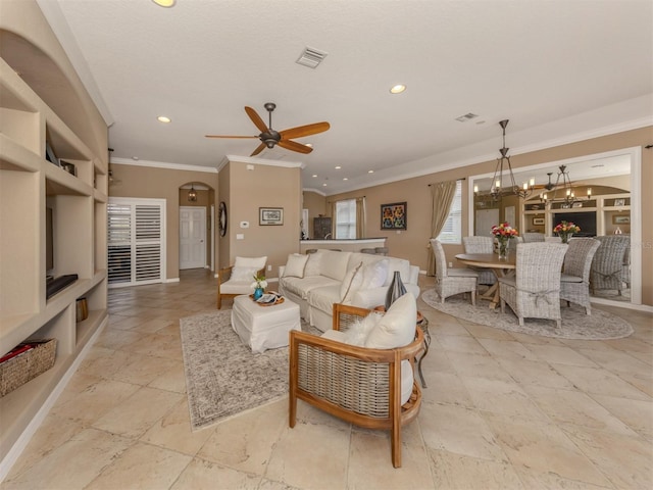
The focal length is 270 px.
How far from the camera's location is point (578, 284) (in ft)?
12.0

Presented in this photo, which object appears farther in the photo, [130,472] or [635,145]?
[635,145]

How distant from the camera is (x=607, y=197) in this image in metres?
7.07

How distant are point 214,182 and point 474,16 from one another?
6.21 m

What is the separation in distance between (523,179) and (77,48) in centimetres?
812

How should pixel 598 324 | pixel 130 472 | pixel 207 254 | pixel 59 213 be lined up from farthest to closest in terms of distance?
1. pixel 207 254
2. pixel 598 324
3. pixel 59 213
4. pixel 130 472

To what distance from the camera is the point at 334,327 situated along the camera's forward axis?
224cm

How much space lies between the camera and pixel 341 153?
18.9 feet

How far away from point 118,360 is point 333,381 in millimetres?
2236

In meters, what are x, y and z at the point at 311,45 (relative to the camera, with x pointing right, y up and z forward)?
(-0.13, 1.76, 2.35)

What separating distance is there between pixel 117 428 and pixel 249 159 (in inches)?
205

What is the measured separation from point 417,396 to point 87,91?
4.32m

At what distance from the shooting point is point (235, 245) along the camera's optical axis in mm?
5898

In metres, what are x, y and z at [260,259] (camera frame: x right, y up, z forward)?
(-1.14, -0.26, 4.59)

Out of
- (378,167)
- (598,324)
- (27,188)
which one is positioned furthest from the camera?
(378,167)

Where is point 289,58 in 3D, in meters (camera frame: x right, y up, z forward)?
(-0.35, 1.77, 2.53)

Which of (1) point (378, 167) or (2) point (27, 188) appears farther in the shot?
(1) point (378, 167)

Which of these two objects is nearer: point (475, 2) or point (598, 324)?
point (475, 2)

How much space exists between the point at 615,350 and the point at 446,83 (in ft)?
10.7

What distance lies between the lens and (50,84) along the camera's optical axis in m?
2.42

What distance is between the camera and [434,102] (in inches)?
135

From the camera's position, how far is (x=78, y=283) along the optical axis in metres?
2.60

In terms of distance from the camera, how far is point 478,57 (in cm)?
253
